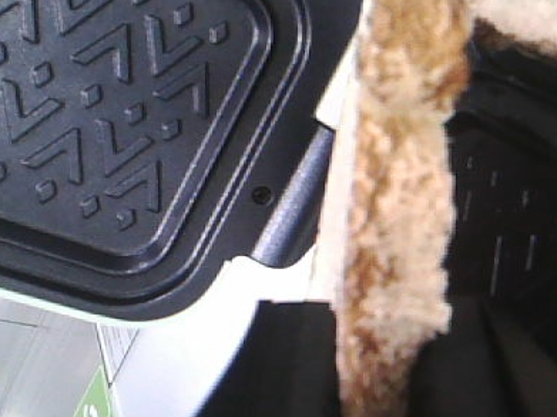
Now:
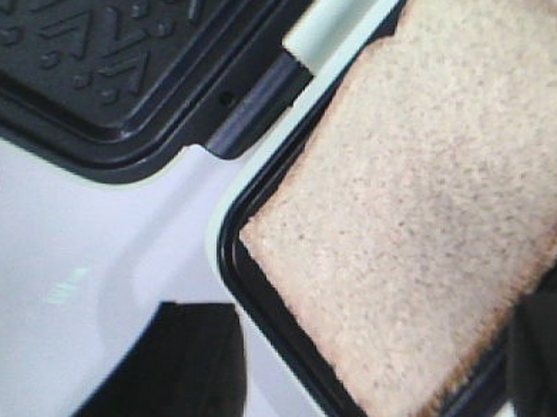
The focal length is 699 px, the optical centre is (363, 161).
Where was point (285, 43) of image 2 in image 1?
[318, 115]
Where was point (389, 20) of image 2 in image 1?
hidden
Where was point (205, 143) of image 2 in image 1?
[251, 252]
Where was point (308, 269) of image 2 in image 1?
hidden
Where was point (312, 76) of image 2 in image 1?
hidden
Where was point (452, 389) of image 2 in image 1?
out of view
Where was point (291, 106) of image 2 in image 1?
hidden
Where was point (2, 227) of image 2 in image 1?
[157, 359]
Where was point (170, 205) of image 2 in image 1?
hidden
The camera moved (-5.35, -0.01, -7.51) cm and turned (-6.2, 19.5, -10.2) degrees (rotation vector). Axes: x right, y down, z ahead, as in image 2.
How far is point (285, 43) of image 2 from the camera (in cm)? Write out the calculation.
Match in image 1: (318, 115)
Lens distortion: small
With the camera's turn undone = (318, 115) rotated by (6.2, -19.5, 10.2) degrees = (80, 0)
Shift in x = 80 - 285 = -205 px
Pixels from centre = 80 - 363 = -283 px
Depth = (focal length · move right - pixels from centre · move ahead) / shift = (699 · (-5.35) - (-283) · (-7.51)) / (-205) = (-3739.65 - 2125.33) / (-205) = -5864.98 / (-205) = 28.6 cm
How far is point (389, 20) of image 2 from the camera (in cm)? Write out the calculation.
Match in image 1: hidden, so can't triangulate
Depth ≈ 29.2 cm
